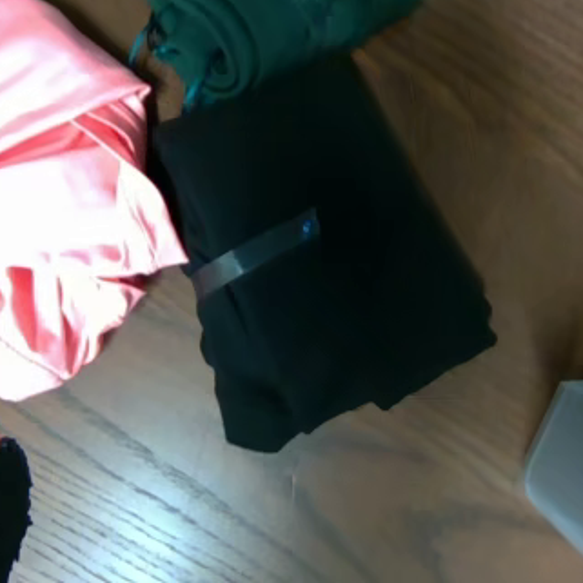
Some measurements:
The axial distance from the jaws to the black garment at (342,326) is 6.4 in.
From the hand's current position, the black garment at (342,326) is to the right.
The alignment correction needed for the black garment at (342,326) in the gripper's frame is 0.8 in right and 3.1 in down.
